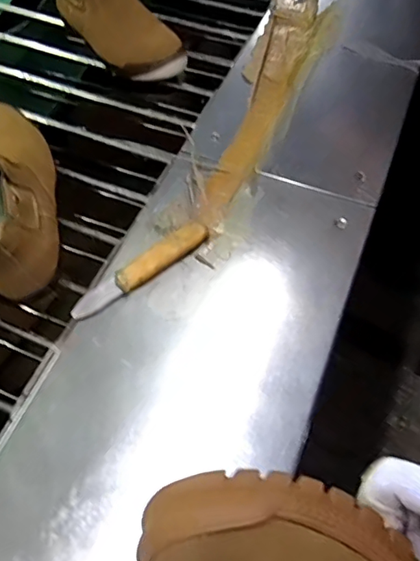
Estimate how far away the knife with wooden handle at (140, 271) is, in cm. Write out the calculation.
Endpoints: (72, 318), (205, 227)
Actual size ≈ 16.4 cm
Size in the image = √((205 − 72)² + (318 − 227)²) = 161 px
Focal length ≈ 520 px
Depth = focal length × actual size ÷ size in the image = 520 × 16.4 ÷ 161 = 53.0 cm
